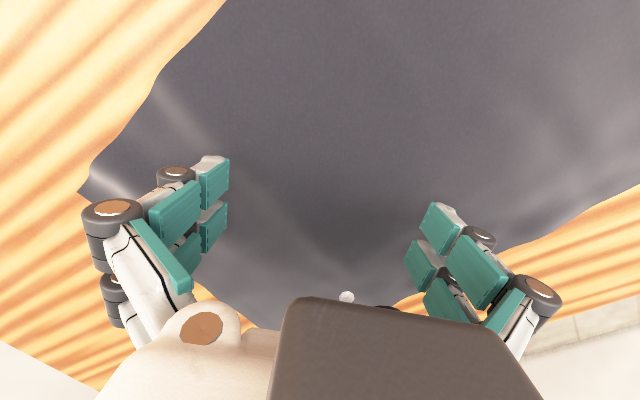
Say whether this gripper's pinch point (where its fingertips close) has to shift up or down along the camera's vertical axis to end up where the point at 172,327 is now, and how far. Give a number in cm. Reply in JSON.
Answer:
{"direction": "down", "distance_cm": 1.6}

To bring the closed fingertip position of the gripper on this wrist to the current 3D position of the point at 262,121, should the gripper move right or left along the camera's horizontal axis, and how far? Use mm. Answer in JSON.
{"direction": "left", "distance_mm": 41}

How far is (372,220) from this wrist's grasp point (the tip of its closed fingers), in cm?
5.6

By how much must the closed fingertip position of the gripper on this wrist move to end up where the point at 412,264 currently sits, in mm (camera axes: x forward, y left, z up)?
(2, -56, -32)

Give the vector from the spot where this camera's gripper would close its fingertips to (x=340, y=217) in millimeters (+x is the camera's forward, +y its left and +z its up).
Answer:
(40, -13, -5)

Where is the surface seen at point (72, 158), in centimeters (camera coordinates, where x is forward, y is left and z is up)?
(17.3, 18.0, 3.0)

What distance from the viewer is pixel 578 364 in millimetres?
1330

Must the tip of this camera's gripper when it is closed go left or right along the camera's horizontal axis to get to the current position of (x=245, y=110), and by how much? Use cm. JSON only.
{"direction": "left", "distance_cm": 5.1}

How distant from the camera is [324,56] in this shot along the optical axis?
0.461 feet

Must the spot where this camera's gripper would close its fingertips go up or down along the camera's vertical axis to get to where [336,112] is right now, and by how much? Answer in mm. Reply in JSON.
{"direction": "up", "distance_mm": 66}

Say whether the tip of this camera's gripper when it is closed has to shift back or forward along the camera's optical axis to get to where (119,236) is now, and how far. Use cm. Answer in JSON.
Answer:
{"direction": "back", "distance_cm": 7.9}

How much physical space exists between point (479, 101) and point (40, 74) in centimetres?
27.5

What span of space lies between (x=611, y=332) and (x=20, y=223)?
2350 mm

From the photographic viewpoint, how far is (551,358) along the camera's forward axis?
140.6 cm

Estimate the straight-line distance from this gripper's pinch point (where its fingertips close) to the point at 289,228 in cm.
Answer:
5.5

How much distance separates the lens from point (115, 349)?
27.6 cm

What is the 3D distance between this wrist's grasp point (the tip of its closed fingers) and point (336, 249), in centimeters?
6.3

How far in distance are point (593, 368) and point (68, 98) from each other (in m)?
2.23

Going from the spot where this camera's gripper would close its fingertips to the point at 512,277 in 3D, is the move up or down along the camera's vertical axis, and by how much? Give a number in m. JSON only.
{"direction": "down", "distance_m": 0.021}

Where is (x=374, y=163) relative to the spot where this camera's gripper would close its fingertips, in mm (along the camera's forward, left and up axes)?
(20, -36, 35)
